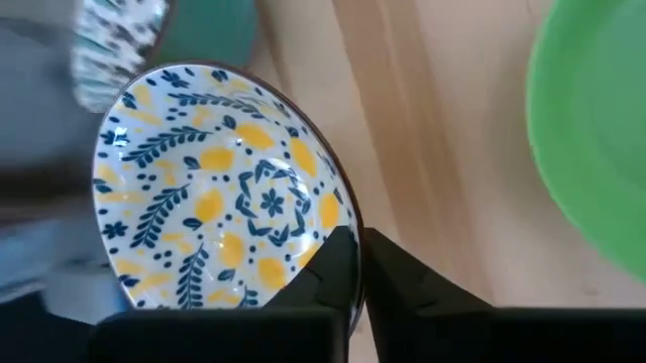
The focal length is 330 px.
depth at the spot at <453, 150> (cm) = 14.0
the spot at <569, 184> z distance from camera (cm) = 11.9
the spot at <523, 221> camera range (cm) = 13.1
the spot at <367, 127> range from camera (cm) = 15.8
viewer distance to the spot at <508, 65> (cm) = 12.3
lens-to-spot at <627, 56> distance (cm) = 10.5
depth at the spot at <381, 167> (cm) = 15.8
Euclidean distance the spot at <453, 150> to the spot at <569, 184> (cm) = 4.3
